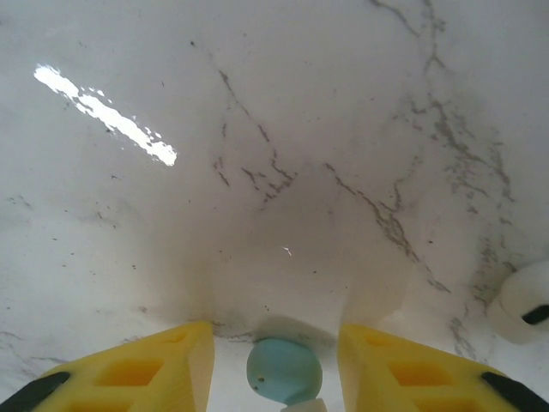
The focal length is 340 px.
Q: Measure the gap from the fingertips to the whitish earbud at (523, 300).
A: roughly 5.9 cm
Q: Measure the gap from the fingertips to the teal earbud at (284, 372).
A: roughly 1.0 cm
